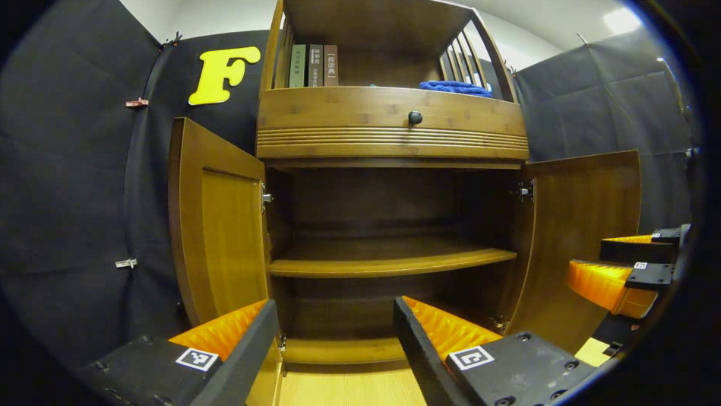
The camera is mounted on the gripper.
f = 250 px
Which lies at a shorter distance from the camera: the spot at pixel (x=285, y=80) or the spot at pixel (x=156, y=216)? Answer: The spot at pixel (x=285, y=80)
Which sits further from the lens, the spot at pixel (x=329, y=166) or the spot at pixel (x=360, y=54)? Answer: The spot at pixel (x=360, y=54)
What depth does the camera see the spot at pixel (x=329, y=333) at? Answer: 596 millimeters
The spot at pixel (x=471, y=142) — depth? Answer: 430 millimeters
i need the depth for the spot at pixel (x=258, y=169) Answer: 360 millimeters
